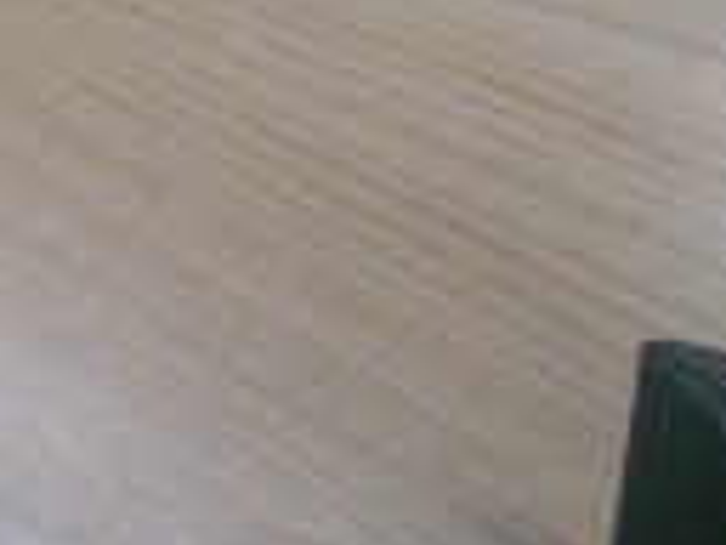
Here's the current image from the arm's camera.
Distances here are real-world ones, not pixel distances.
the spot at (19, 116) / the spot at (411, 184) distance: 4.6 cm
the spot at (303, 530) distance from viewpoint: 11.5 cm
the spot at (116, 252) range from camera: 13.2 cm
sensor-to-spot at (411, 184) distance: 14.2 cm
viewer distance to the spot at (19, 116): 14.2 cm
